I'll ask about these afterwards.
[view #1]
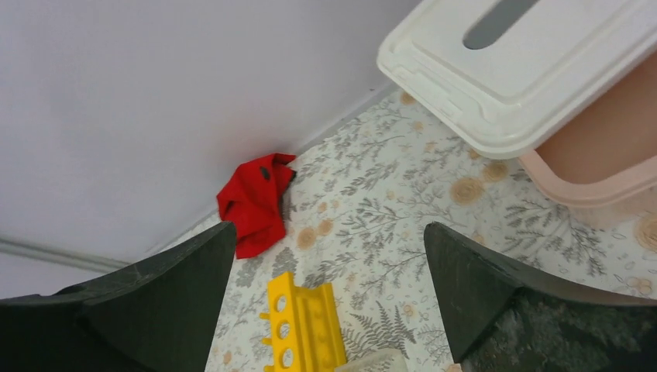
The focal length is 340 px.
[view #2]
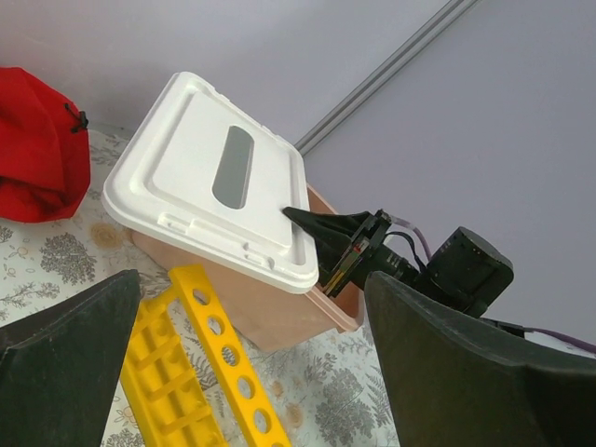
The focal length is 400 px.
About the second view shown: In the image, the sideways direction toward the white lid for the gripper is left.
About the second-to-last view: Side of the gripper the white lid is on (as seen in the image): right
